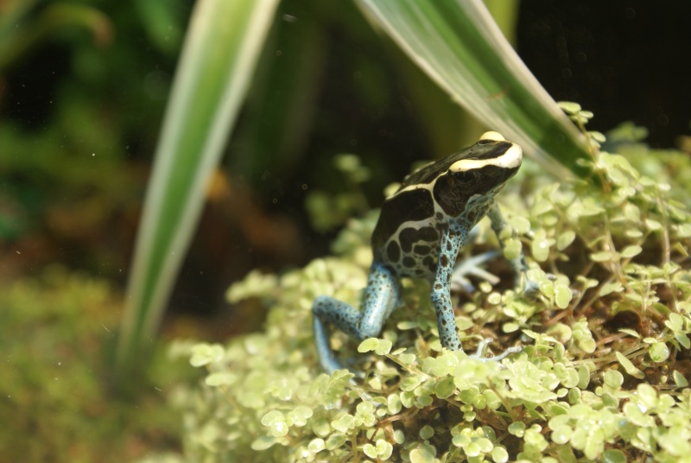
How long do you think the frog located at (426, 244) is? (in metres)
0.047 metres
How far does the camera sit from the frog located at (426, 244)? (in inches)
4.8 inches
